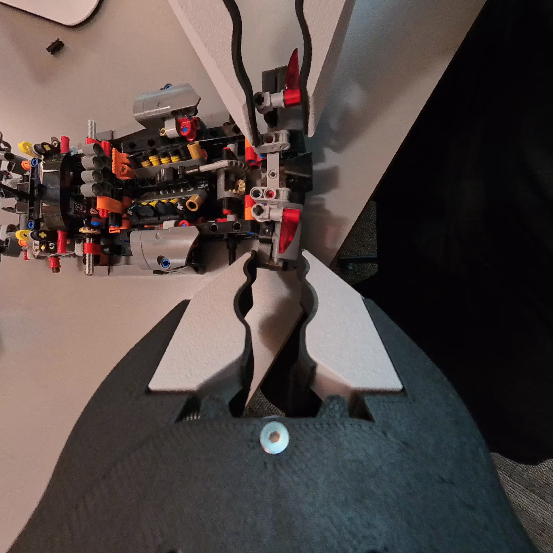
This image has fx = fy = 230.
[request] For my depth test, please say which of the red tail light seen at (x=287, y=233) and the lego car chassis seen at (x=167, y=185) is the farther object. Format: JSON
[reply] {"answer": "lego car chassis"}
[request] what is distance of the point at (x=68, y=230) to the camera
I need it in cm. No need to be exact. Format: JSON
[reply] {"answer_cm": 17}
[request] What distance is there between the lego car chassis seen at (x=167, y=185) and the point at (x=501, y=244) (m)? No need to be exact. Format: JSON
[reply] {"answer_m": 0.25}
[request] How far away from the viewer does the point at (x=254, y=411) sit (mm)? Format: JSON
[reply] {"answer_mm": 193}
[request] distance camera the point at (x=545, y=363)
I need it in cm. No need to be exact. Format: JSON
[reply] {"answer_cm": 18}
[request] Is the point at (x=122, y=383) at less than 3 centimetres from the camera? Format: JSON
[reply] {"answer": false}
